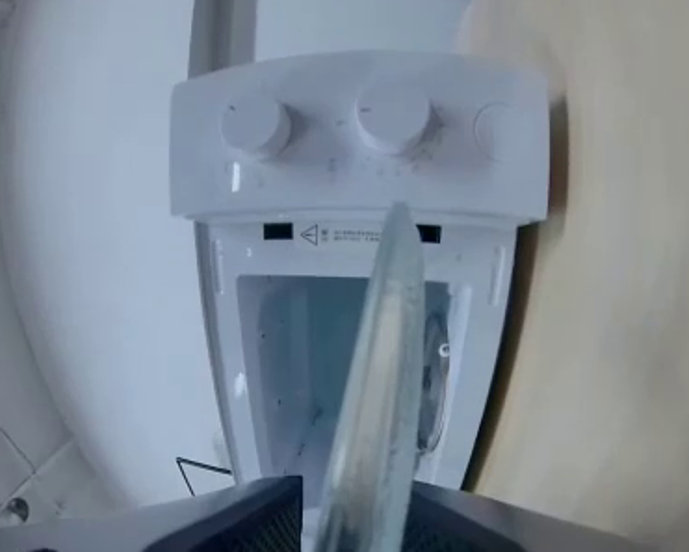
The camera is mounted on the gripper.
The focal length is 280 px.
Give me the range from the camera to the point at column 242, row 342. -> 22.2 centimetres
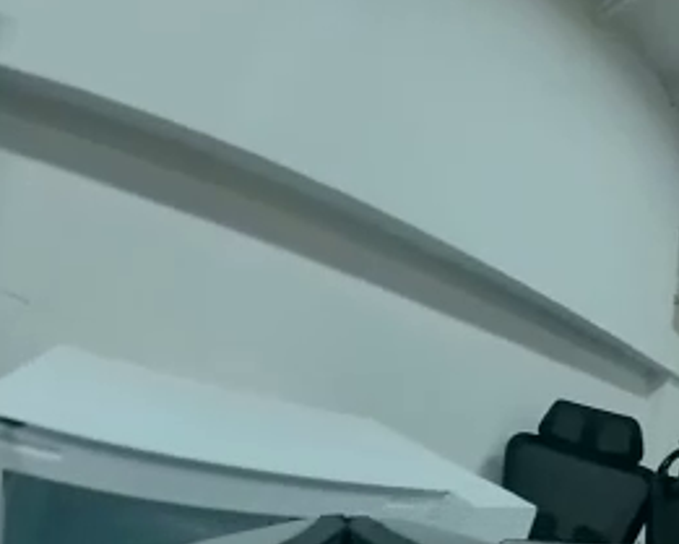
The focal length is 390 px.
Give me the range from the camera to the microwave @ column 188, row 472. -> 20.4 centimetres
